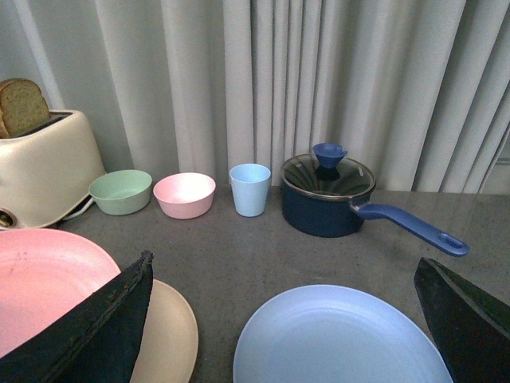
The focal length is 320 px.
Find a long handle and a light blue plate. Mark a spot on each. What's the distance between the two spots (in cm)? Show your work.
Long handle: at (431, 234), depth ≈ 41.5 cm
Light blue plate: at (317, 333), depth ≈ 38.2 cm
Offset in the image plane ≈ 19.4 cm
Depth offset = 41.5 - 38.2 = 3.3 cm
Distance = sqrt(offset in the image plane^2 + depth offset^2) = sqrt(19.4^2 + 3.3^2) = 19.7 cm
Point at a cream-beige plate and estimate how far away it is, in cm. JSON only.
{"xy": [167, 357], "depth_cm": 34.8}
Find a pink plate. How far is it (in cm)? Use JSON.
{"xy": [52, 267], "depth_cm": 34.5}
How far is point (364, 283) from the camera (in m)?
0.463
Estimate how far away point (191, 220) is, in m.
0.591
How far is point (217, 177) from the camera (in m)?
0.737
